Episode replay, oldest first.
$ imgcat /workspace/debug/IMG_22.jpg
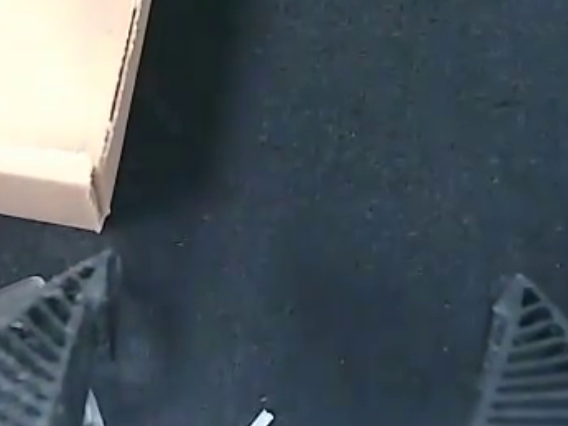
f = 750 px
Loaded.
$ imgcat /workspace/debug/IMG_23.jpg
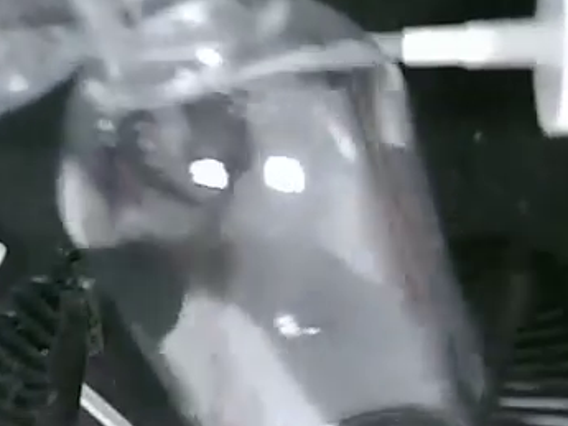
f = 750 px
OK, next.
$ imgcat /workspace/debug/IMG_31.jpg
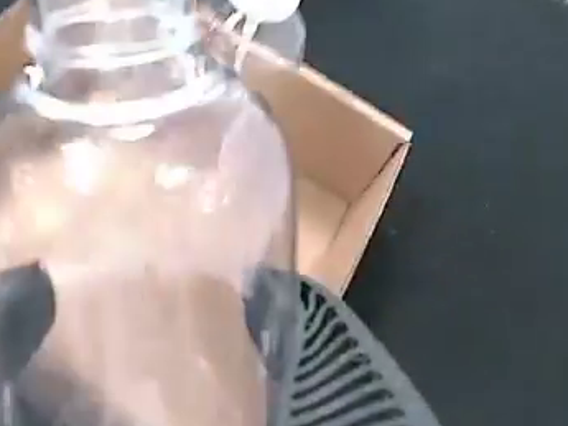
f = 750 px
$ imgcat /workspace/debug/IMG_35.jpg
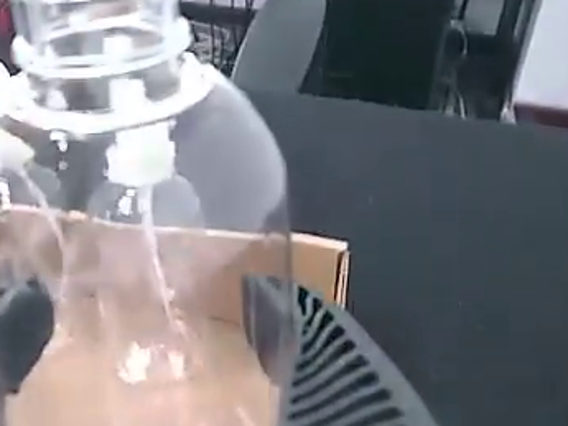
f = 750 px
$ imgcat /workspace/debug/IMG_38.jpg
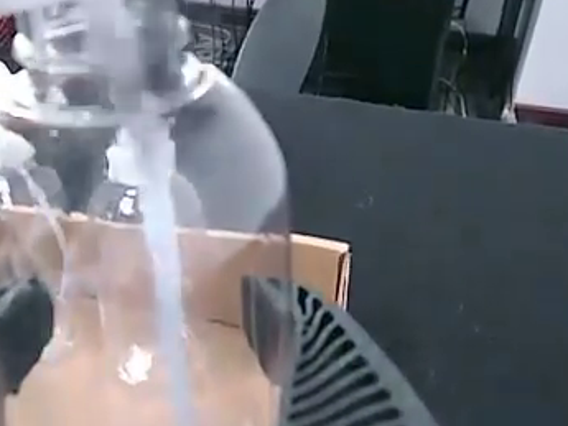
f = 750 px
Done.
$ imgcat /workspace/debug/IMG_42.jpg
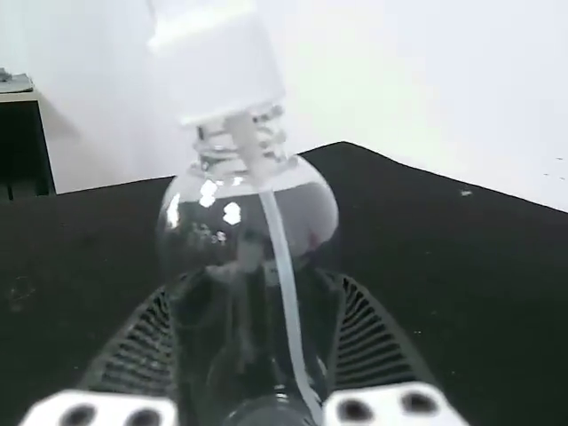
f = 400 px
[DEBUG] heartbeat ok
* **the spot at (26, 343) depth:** 163 millimeters
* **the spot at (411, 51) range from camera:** 418 millimeters
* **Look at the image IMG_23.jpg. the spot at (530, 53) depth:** 99 millimeters
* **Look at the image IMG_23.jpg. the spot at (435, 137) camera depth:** 119 millimeters
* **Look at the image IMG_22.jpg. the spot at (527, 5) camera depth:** 229 millimeters
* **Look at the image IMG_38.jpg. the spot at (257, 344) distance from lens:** 104 millimeters
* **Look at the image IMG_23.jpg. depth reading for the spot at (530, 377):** 102 millimeters
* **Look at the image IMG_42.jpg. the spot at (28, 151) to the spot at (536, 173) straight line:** 1524 millimeters
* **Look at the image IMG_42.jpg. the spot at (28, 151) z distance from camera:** 1402 millimeters
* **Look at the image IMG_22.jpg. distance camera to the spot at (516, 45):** 226 millimeters
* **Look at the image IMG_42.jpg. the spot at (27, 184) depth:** 1444 millimeters
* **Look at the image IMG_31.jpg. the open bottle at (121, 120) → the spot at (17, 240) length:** 20 millimeters
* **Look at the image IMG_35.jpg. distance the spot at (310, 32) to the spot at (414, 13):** 955 millimeters
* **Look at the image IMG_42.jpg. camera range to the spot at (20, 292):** 192 millimeters
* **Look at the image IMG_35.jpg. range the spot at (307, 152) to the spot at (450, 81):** 1486 millimeters
